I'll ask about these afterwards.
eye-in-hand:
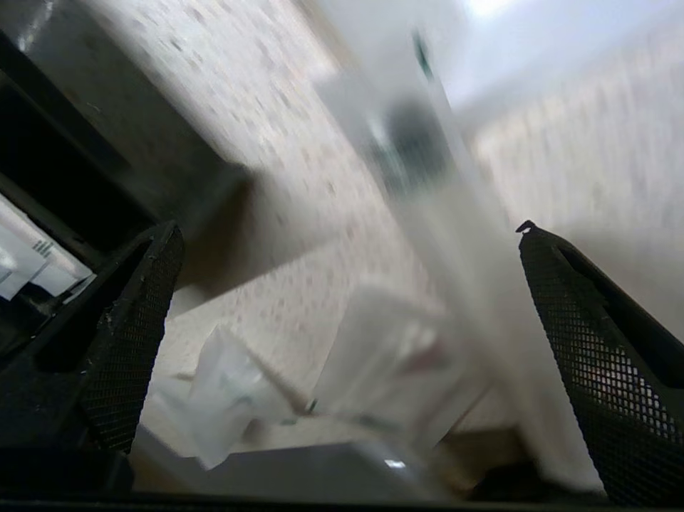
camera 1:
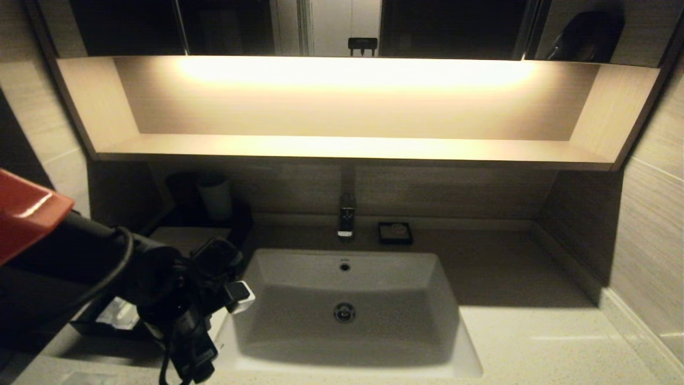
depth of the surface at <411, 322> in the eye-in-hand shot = 19 centimetres.
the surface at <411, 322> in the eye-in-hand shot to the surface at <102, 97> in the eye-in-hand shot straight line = 15 centimetres.
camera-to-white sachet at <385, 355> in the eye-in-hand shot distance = 20 centimetres.
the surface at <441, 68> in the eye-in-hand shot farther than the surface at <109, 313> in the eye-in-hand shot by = 4 centimetres.
